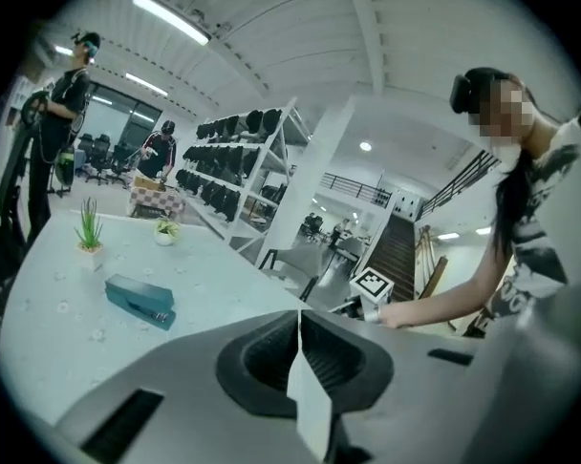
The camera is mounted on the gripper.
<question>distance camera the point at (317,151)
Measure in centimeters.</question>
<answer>142.4 cm</answer>
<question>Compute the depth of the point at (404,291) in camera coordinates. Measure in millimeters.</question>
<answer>2516 mm</answer>
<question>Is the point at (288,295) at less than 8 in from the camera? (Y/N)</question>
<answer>N</answer>
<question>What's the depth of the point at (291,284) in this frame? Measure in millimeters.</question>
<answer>1193 mm</answer>
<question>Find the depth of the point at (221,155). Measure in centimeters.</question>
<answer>137.3 cm</answer>
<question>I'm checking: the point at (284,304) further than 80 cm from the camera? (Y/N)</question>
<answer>N</answer>
